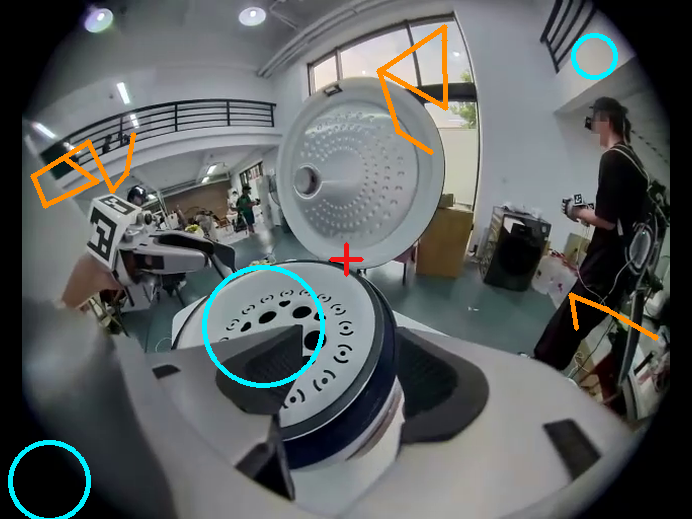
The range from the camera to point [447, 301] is 4.3 feet.
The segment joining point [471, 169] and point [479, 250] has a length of 4.2 feet.
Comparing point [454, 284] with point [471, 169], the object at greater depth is point [471, 169].
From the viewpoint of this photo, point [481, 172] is 5.3 feet away.
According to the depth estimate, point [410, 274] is 5.8 feet from the camera.
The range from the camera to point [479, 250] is 6.2 feet.
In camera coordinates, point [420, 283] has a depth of 5.3 feet.
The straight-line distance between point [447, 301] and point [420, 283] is 1.2 feet.
